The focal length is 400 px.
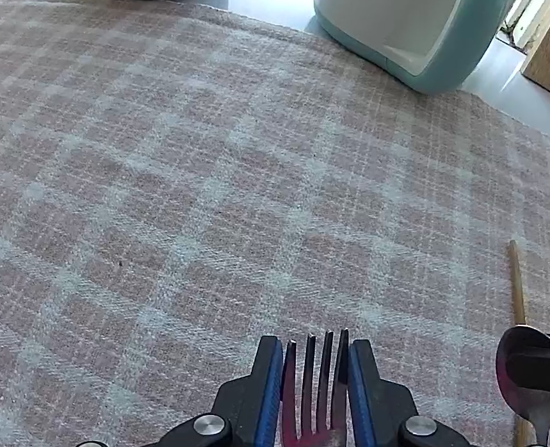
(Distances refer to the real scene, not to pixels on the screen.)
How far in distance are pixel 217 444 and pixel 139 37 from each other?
0.994 ft

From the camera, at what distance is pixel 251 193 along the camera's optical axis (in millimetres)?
216

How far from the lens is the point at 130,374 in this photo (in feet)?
0.511

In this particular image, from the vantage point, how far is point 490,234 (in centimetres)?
22.8

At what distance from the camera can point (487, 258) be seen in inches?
8.57

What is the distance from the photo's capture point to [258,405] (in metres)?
0.084

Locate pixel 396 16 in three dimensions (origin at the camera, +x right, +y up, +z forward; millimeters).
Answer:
(87, 157, 258)

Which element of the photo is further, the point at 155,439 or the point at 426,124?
the point at 426,124

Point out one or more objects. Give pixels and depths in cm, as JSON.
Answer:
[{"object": "plaid cloth", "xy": [119, 179], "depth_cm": 20.8}, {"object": "metal fork", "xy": [321, 442], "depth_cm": 11.3}, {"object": "metal spoon", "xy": [534, 407], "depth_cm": 12.4}, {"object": "wooden chopstick", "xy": [517, 307], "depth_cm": 19.9}]

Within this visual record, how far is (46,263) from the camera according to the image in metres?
0.176

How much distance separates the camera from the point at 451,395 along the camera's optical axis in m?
0.169

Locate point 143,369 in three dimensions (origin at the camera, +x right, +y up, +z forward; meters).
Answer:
(-0.059, -0.062, 0.158)

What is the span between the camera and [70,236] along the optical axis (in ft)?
0.608

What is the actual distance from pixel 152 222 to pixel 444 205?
0.571ft

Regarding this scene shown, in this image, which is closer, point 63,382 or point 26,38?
point 63,382

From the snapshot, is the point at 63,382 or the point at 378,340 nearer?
the point at 63,382

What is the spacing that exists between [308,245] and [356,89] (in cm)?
14.3

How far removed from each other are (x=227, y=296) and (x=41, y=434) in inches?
4.37
